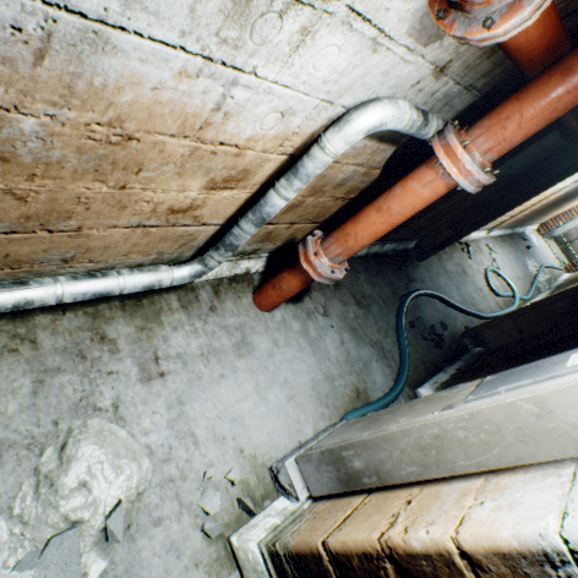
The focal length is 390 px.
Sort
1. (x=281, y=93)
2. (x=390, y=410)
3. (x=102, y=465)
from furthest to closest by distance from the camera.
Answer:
(x=390, y=410)
(x=102, y=465)
(x=281, y=93)

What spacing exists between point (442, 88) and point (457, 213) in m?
3.46

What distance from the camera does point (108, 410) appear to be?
205 centimetres

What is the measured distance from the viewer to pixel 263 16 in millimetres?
1151

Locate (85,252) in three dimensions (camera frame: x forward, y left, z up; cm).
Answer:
(192, 104, 19)

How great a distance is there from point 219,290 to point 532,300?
761 cm

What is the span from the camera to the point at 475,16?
1.31 metres

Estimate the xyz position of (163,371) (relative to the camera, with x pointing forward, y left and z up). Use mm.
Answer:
(2355, 772, -500)

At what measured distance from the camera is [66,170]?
1346mm

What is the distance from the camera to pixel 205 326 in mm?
2713

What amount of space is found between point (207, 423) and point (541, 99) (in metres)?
2.39

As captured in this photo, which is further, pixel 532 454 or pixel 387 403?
pixel 387 403

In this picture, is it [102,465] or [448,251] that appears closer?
[102,465]

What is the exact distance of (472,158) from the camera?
1.98 m

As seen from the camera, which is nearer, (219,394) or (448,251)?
(219,394)

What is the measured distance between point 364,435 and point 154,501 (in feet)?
3.74

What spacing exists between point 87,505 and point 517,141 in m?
2.61

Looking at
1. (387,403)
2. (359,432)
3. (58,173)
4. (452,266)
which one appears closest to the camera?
(58,173)

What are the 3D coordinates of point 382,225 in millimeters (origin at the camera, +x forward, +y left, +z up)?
(2377, -550, 382)

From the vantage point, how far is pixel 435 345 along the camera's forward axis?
4.73 m

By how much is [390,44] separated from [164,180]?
107cm

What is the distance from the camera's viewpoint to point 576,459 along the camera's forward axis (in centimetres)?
159

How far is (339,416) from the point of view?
10.5 ft
